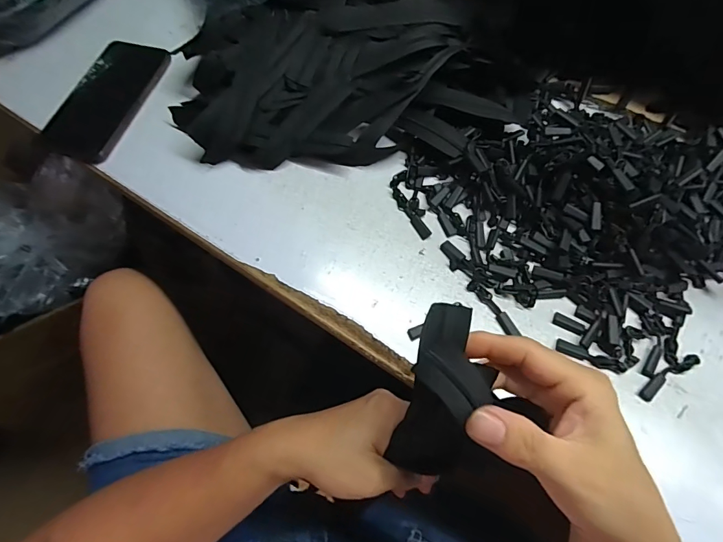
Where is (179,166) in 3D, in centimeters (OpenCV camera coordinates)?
(-18.2, -10.4, 40.2)

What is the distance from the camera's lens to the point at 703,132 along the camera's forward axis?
0.42m

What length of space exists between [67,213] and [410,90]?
52.8 cm

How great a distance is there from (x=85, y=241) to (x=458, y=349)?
0.57 meters

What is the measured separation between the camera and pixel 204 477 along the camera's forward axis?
27.4 centimetres

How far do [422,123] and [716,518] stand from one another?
378 mm

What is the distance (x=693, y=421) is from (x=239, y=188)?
1.373ft

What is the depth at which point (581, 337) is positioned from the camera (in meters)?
0.34

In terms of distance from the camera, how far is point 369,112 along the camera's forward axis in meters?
0.41

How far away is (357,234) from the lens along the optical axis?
0.38 meters

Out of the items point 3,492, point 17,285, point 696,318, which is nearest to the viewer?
point 696,318

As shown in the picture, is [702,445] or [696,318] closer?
[702,445]

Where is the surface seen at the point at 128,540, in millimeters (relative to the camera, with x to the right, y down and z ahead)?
(-149, 170, 266)

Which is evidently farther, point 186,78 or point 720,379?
point 186,78

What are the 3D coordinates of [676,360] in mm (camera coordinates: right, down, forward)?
(244, 68, 335)

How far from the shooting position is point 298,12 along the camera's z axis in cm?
45.0

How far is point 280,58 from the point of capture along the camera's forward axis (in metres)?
0.41

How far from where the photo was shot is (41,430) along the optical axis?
0.95 m

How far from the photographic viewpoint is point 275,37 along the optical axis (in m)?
0.42

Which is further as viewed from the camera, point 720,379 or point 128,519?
point 720,379

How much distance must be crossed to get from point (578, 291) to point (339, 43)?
33.1 cm

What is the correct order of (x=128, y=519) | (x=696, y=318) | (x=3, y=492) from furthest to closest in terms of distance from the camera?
(x=3, y=492), (x=696, y=318), (x=128, y=519)

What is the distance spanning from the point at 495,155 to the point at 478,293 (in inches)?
5.46
